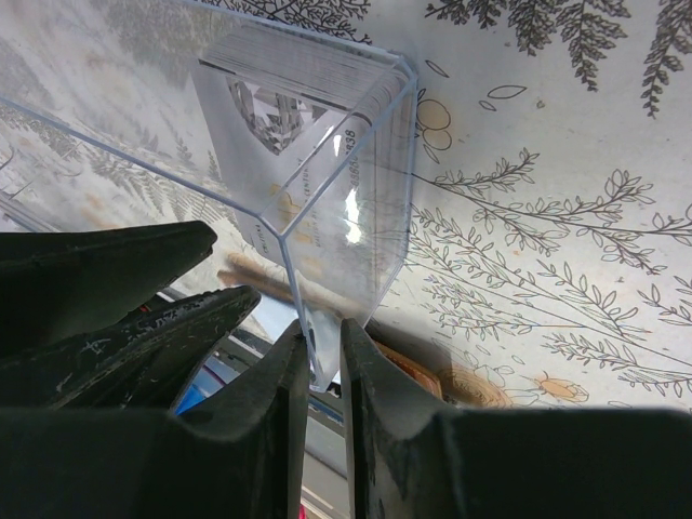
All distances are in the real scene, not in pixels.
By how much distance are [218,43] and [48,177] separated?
1.148 feet

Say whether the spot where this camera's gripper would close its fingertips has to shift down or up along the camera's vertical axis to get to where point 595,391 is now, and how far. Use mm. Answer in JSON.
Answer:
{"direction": "down", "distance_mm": 32}

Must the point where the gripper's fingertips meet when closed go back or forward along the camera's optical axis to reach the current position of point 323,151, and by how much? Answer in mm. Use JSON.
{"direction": "back", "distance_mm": 27}

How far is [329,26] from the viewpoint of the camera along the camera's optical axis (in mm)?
126

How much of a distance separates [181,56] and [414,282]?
12.6cm

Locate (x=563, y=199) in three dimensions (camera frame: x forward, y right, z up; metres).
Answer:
(0.127, 0.058, 0.016)

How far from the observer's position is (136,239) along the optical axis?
140 millimetres

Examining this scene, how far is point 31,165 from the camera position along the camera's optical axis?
1.317 ft

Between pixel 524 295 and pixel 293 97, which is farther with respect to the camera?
pixel 524 295

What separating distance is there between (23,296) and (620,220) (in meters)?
0.160

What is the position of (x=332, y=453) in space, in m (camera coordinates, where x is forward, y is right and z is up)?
(0.549, -0.016, -0.229)

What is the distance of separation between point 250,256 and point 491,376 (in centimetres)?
14.8

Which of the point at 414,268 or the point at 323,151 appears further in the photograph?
the point at 414,268

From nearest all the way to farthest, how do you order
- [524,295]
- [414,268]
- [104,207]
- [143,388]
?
[143,388] < [524,295] < [414,268] < [104,207]

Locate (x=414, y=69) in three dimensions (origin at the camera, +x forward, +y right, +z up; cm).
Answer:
(12.1, 1.8, 4.9)

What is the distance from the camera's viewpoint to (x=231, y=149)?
0.145 meters

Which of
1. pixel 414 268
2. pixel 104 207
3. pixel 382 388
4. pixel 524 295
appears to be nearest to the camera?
pixel 382 388

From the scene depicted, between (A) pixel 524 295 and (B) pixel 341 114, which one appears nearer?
(B) pixel 341 114

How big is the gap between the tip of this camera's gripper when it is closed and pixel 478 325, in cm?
7.8

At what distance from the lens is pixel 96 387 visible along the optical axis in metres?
0.110

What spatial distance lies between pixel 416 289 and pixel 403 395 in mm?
120

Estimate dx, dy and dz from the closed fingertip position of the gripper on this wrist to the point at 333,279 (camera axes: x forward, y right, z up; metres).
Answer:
(0.023, 0.002, 0.013)

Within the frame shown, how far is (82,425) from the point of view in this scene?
0.107 feet

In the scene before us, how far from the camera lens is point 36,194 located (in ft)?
1.560

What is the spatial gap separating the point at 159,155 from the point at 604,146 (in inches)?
7.92

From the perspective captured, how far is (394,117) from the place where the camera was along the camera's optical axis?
0.123m

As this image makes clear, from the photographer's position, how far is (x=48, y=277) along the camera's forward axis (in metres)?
0.124
